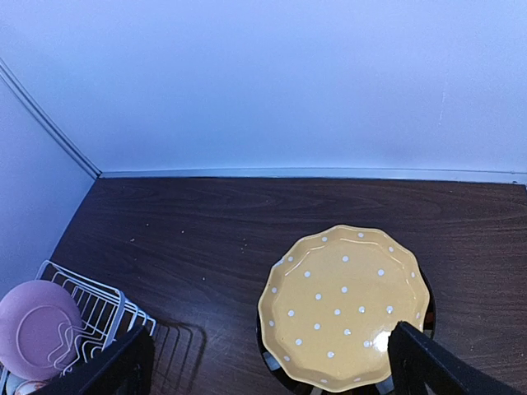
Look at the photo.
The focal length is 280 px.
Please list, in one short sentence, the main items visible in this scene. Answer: The scene contains a scalloped yellow plate with white dots, a white wire rack, a pink dish and a dark wood-grain surface.
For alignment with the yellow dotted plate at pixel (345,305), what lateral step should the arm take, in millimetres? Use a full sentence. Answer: The left/right gap between the gripper fingers and the yellow dotted plate at pixel (345,305) measures 87mm to the right.
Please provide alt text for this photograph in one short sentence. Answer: A yellow plate with white dots and a wire rack holding a pink dish rest on a dark wooden surface.
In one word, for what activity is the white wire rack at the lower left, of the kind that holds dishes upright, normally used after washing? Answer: Drying
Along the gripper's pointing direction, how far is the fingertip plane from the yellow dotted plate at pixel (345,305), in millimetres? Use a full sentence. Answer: In the pointing direction, the distance still to close between the jaws and the yellow dotted plate at pixel (345,305) is 157mm.
